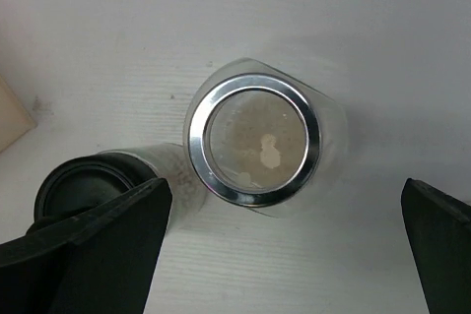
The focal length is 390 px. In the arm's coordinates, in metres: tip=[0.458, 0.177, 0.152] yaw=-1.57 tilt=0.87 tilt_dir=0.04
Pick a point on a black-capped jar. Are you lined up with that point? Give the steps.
Black-capped jar: pixel (82, 185)
Spot straight below the gripper: (289, 174)
Error right in the picture ≈ -0.103 m
Error up in the picture ≈ -0.006 m
Picture right, in the arm's axes = (cos(yaw), sin(yaw)) = (cos(-1.57), sin(-1.57)) = (0.001, -1.000)
Picture up, in the arm's axes = (-sin(yaw), cos(yaw)) = (1.000, 0.001)
Move = error right × picture right + error up × picture up = -0.103 × (0.001, -1.000) + (-0.006) × (1.000, 0.001) = (-0.006, 0.103) m
New position = tip + move = (0.458, 0.177) + (-0.006, 0.103) = (0.452, 0.280) m
Distance to move = √((-0.006)² + 0.103²) = 0.103 m
Lined up (within 0.02 m)? 0.103 ≥ 0.02, so no
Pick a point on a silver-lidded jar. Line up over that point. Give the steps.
Silver-lidded jar: pixel (265, 141)
Spot straight below the gripper: (289, 174)
Error right in the picture ≈ -0.013 m
Error up in the picture ≈ 0.016 m
Picture right, in the arm's axes = (cos(yaw), sin(yaw)) = (cos(-1.57), sin(-1.57)) = (0.001, -1.000)
Picture up, in the arm's axes = (-sin(yaw), cos(yaw)) = (1.000, 0.001)
Move = error right × picture right + error up × picture up = -0.013 × (0.001, -1.000) + 0.016 × (1.000, 0.001) = (0.016, 0.013) m
New position = tip + move = (0.458, 0.177) + (0.016, 0.013) = (0.474, 0.190) m
Distance to move = √(0.016² + 0.013²) = 0.021 m
Lined up before moving (within 0.02 m)? 0.021 ≥ 0.02, so no
